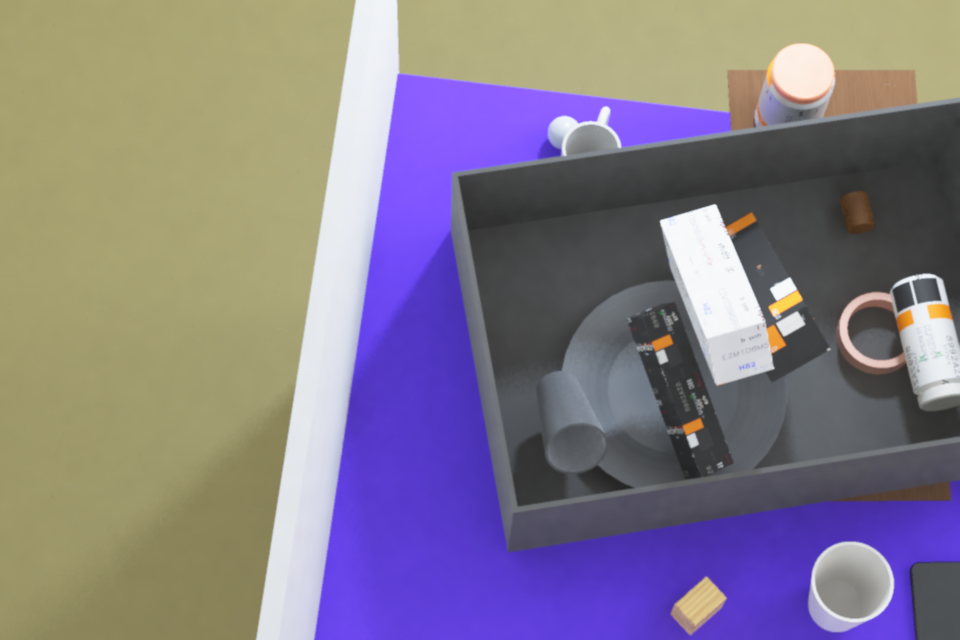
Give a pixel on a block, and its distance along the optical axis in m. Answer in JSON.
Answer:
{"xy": [698, 605], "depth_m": 2.551}

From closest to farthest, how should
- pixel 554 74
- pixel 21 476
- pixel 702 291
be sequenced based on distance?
pixel 702 291, pixel 21 476, pixel 554 74

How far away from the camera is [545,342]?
270.4cm

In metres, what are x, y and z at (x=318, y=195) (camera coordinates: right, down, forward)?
(-0.256, -0.197, 3.665)

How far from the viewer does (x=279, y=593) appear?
2.17 meters

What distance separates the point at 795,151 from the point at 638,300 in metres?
0.25

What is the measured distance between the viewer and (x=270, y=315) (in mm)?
3594

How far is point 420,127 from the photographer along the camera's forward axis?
9.181 ft

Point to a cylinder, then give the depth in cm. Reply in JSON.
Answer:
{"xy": [857, 212], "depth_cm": 273.3}

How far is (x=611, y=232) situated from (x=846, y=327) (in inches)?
11.77

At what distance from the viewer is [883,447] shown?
8.754 ft

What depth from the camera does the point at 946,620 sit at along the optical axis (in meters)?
2.60

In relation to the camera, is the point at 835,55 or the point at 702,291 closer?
the point at 702,291

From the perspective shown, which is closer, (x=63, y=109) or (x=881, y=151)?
(x=881, y=151)

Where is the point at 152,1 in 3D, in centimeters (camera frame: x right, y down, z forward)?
(-53.5, -52.0, 377.7)

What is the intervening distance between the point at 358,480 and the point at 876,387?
612 mm

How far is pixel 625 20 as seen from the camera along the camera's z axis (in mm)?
3782

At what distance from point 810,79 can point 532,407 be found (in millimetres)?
498

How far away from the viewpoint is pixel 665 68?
375.4 cm
